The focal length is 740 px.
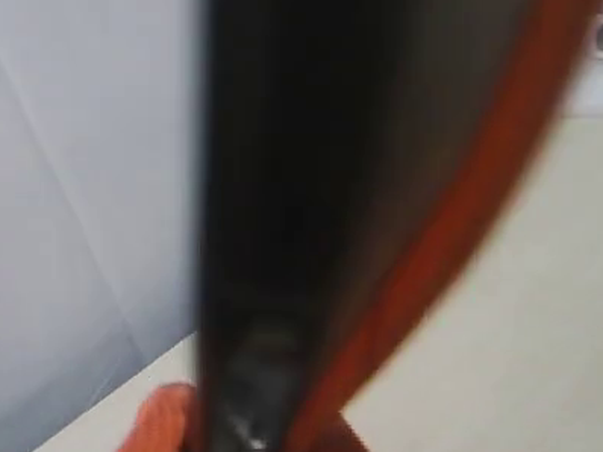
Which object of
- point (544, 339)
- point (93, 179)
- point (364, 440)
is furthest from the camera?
point (93, 179)

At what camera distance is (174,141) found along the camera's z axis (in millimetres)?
743

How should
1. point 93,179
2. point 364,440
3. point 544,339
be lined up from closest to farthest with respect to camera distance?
point 364,440 → point 544,339 → point 93,179

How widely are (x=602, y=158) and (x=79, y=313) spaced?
586mm

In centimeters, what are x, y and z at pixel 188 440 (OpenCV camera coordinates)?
(-1.5, 2.8, 9.5)

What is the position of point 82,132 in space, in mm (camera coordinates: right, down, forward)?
(-200, -85, 669)

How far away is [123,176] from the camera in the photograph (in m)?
0.708

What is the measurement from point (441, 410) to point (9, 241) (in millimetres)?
389

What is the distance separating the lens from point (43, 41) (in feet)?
2.062

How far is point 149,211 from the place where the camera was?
737mm

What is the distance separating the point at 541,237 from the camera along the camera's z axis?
0.734m

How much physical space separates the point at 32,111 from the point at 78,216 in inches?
4.16

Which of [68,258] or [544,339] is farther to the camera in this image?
[68,258]

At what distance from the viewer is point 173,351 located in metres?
0.718

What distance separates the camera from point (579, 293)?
635mm

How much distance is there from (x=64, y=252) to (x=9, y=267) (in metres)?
0.053

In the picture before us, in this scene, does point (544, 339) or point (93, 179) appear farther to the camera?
point (93, 179)

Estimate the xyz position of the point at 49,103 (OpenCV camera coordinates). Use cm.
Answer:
(-22.1, -10.7, 64.2)

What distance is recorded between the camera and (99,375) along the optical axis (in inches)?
28.73

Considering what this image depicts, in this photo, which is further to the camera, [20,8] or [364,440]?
[20,8]

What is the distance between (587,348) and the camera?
569mm

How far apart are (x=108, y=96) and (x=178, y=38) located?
0.095 m

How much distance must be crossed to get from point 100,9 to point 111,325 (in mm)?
301
